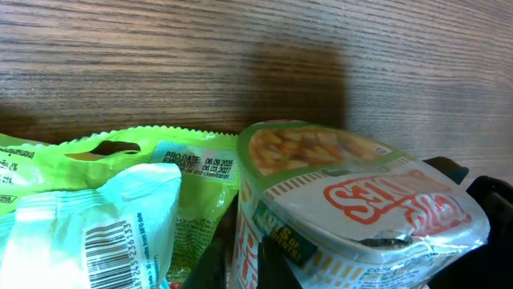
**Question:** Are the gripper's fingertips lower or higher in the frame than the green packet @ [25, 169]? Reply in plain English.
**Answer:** In the frame, the gripper's fingertips appear lower than the green packet @ [25, 169].

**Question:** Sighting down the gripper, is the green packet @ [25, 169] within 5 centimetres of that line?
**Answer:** no

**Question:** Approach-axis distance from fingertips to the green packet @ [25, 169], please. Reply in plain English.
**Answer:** The green packet @ [25, 169] is 0.8 centimetres ahead.

